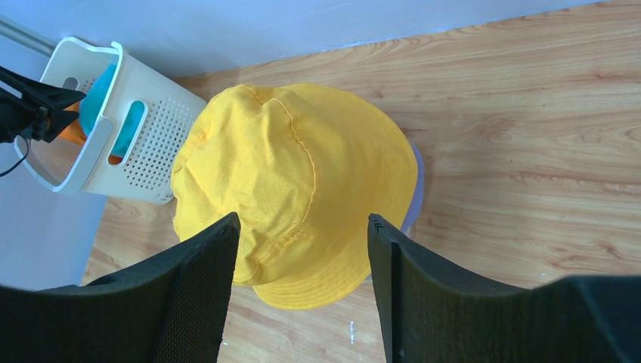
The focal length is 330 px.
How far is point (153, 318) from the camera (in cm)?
7.1
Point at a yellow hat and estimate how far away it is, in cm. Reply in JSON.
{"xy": [295, 158], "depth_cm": 21.7}
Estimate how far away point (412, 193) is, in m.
0.295
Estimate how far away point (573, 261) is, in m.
0.304
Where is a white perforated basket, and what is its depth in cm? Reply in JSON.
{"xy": [99, 175], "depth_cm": 52.5}
